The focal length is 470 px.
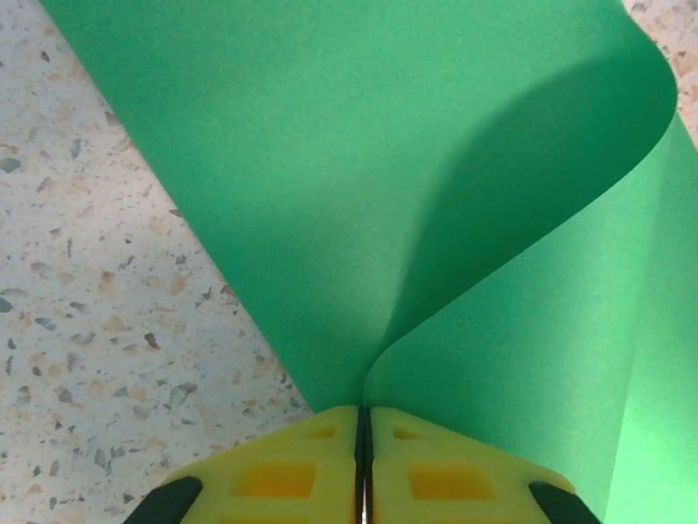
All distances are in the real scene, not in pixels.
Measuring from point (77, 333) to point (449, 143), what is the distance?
3.20 inches

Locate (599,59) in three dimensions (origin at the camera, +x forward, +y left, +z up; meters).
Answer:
(0.090, -0.050, 0.040)

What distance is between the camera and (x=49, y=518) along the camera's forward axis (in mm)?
95

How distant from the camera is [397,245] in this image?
0.302 ft

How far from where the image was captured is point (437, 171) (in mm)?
91

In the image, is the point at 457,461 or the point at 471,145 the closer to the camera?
the point at 457,461

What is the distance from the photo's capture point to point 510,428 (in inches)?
3.65

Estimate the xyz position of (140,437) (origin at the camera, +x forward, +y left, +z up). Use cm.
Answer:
(9.4, 4.2, -3.5)

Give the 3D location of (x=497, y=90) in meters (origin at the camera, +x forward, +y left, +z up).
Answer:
(0.090, -0.029, 0.033)

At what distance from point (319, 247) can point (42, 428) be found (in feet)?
0.21

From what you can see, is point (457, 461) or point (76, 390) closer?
point (457, 461)

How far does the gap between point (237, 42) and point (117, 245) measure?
1.76 inches

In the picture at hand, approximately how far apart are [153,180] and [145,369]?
3.7 centimetres

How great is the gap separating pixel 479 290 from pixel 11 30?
0.10 metres

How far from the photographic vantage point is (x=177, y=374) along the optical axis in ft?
0.31

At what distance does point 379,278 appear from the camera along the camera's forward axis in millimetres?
92

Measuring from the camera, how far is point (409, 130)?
0.296ft

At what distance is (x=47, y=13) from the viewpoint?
0.09 metres

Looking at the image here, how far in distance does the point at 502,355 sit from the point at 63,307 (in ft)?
0.28

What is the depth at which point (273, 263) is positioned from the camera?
0.09 m

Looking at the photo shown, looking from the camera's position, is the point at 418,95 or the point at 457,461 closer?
the point at 457,461
